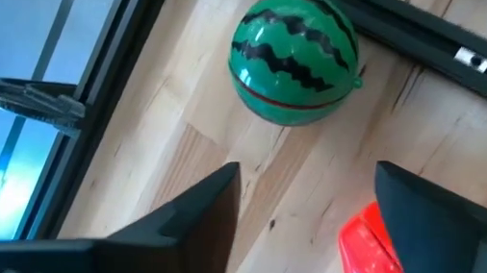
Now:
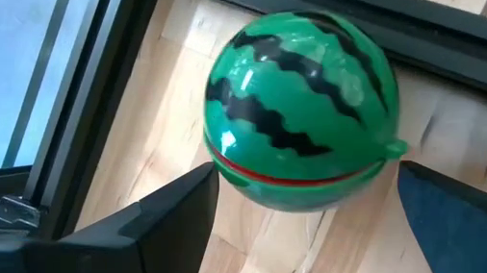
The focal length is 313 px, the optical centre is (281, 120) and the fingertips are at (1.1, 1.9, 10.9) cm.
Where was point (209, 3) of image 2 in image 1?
out of view
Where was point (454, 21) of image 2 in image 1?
[389, 3]
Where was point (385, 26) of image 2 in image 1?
[344, 1]
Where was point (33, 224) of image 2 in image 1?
[80, 115]
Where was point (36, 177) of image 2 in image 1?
[82, 86]
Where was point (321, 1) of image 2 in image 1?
out of view
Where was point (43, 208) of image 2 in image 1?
[88, 105]
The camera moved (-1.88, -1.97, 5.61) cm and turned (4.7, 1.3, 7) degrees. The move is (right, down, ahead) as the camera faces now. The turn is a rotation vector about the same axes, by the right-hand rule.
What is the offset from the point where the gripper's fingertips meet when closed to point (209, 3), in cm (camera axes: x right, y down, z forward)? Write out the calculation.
Same point in image 1: out of view, so can't triangulate
Depth by eye ≈ 15.1 cm
Right of the camera = (x - centre x) × depth / focal length = (209 - 281) × 15.1 / 313 = -3.5 cm
Down from the camera = (y - centre y) × depth / focal length = (3 - 120) × 15.1 / 313 = -5.6 cm
Offset = (right, down, depth) - fingertips = (-3.5, -5.6, 15.1) - (1.1, 1.9, 10.9) = (-4.6, -7.5, 4.2) cm
Between the fingers? no
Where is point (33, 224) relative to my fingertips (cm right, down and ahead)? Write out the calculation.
Same point in image 1: (80, 115)
Lens distortion: small
Corrected for the turn = (80, 115) rotated by (-4.7, -1.3, -7) degrees = (71, 166)
Parallax in y = 166 - 224 = -58 px
Pixels from centre = 166 - 120 = 46 px
Depth = (focal length × move down - pixels from centre × move ahead) / parallax = (313 × (-1.97) - 46 × 5.61) / (-58) = (-616.61 - 258.06) / (-58) = -874.67 / (-58) = 15.1 cm
Right of the camera ≈ -12.1 cm
Down from the camera ≈ 5.1 cm
Offset = (right, down, depth) - fingertips = (-12.1, 5.1, 15.1) - (1.1, 1.9, 10.9) = (-13.2, 3.2, 4.2) cm
Between the fingers? no
